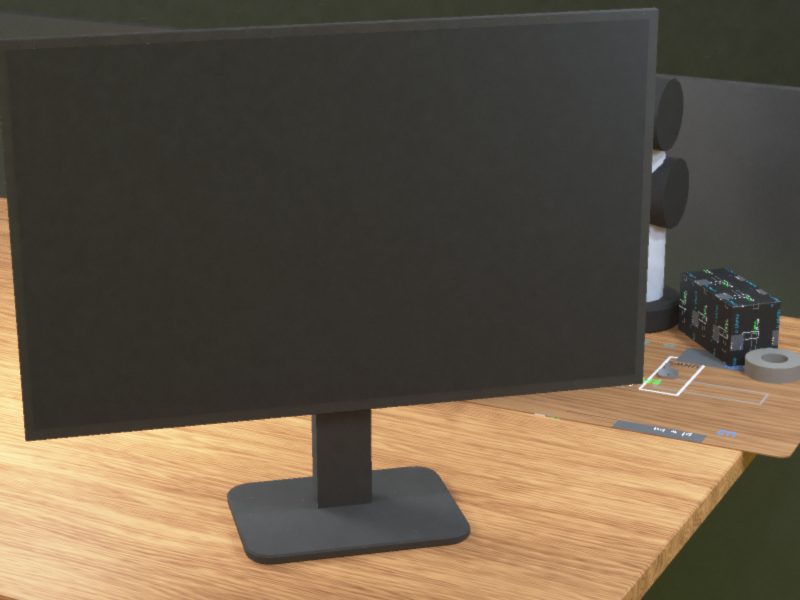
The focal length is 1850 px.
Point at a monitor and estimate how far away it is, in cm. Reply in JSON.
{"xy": [328, 238], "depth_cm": 173.1}
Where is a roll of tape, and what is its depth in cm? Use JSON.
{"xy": [772, 365], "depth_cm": 216.7}
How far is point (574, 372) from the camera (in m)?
1.84
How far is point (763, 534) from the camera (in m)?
2.63
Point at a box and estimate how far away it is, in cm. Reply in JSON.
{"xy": [727, 314], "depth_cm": 220.5}
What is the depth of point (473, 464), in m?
1.95
